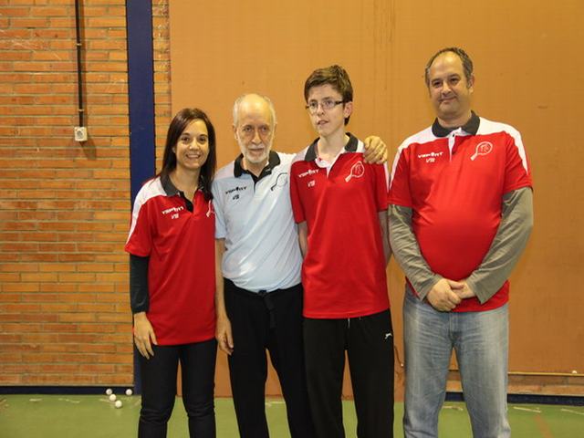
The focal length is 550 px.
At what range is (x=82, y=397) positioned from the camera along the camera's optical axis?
3959 mm

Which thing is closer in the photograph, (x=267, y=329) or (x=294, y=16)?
(x=267, y=329)

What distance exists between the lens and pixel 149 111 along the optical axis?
3799mm

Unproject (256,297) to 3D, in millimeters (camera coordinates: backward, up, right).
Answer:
(-2451, -350, -158)

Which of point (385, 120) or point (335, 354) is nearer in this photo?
point (335, 354)

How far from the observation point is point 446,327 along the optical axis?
7.58ft

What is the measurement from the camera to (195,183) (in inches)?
100

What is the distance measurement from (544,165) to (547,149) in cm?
11

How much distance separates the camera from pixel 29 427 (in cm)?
345

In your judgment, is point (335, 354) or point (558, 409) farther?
point (558, 409)

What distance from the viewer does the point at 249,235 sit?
247 centimetres

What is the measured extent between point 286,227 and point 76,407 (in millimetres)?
2325

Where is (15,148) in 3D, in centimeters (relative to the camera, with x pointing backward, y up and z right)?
(-389, 50, -197)

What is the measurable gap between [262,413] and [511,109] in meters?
2.55

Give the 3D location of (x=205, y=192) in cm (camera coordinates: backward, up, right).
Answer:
(-253, 12, -40)

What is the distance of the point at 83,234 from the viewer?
3.92 meters

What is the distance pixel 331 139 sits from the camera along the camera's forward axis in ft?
7.97

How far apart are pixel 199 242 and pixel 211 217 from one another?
135 millimetres

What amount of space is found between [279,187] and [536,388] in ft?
8.41

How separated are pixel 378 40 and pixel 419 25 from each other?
28 cm

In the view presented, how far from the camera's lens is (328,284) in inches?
93.0
